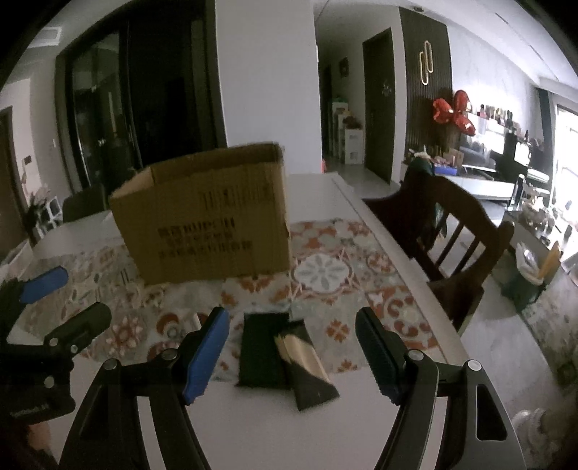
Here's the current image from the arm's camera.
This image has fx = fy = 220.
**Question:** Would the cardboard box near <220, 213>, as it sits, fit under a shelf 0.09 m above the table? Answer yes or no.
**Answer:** no

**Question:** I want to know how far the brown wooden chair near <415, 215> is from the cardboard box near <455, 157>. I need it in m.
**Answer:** 2.127 m

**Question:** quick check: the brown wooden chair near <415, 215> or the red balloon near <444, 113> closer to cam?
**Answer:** the brown wooden chair

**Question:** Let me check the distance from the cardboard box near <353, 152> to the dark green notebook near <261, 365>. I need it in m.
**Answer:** 3.565 m

